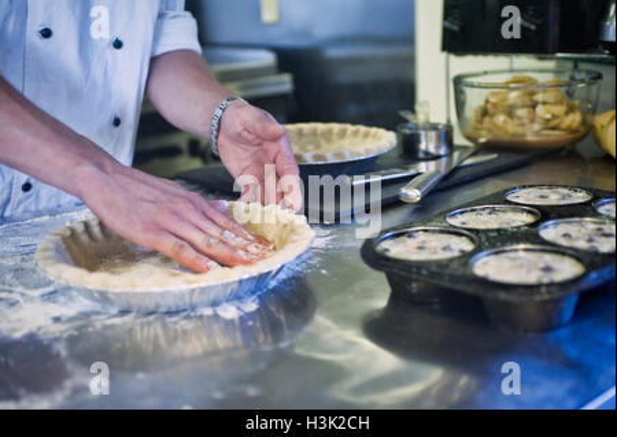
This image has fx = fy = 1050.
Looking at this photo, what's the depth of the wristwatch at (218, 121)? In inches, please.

49.8 in

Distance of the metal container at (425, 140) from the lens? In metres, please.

1.398 m

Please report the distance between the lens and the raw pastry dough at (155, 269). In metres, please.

1.050 m

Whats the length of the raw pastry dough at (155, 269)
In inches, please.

10.8 in

